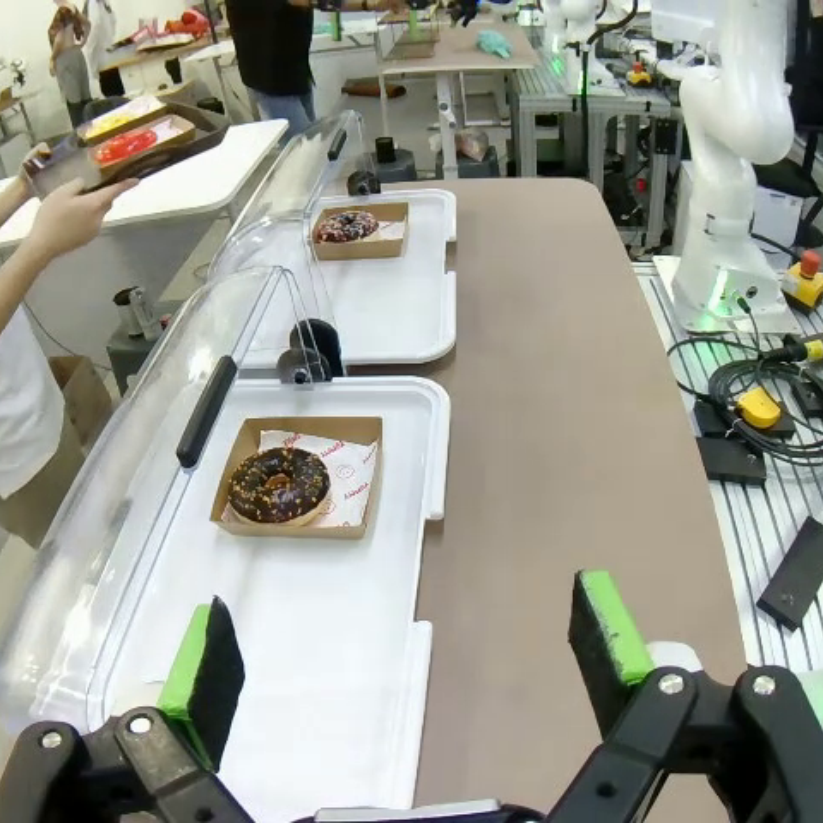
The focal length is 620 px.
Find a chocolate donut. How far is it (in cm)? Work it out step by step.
Position in the image: (282, 484)
Opposite edges: (231, 483), (328, 489)
Size in pixels = √((328 − 231)² + (489 − 483)²) = 97 px
Real size ≈ 9.0 cm
Depth = focal length × real size ÷ size in pixels = 620 × 9.0 ÷ 97 = 57.5 cm
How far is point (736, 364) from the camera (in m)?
0.802
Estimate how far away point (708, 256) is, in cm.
84.9
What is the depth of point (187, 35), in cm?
345.7
